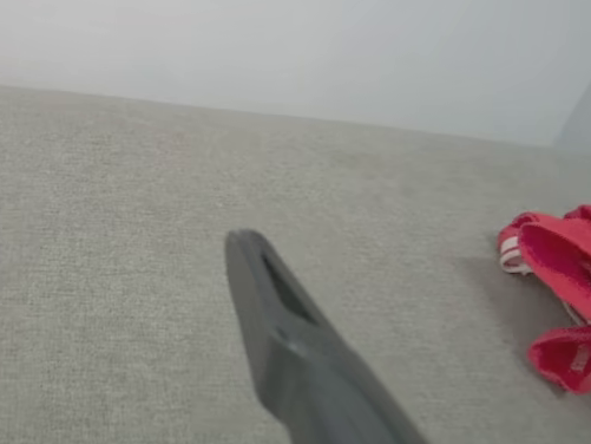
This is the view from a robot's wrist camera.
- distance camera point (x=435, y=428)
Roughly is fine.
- That's 26 centimeters.
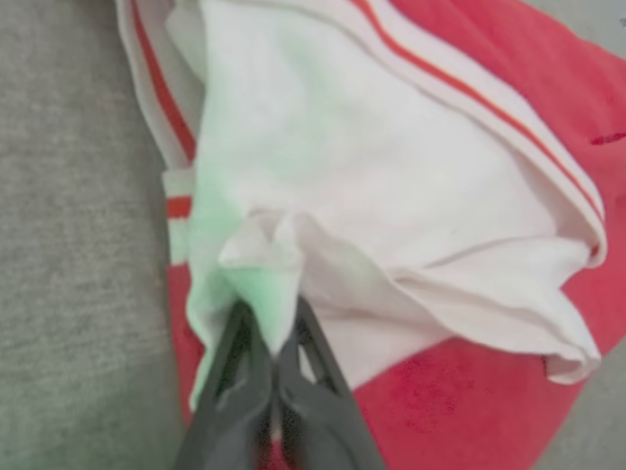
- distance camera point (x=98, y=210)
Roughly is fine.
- That's 10 centimeters.
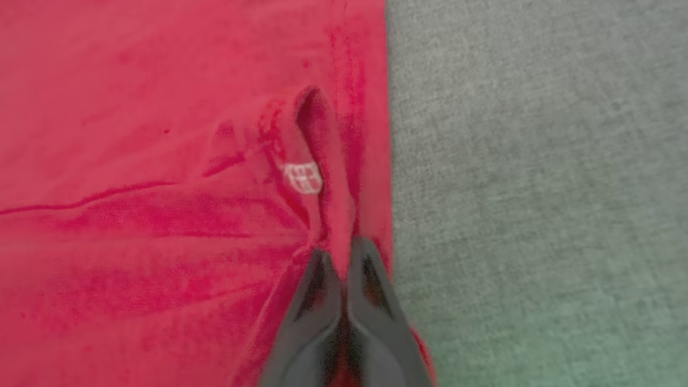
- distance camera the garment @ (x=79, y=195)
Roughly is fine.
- That's 12 centimeters.
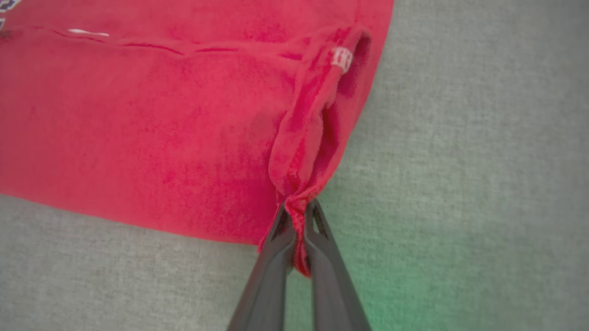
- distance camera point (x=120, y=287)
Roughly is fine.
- That's 10 centimeters.
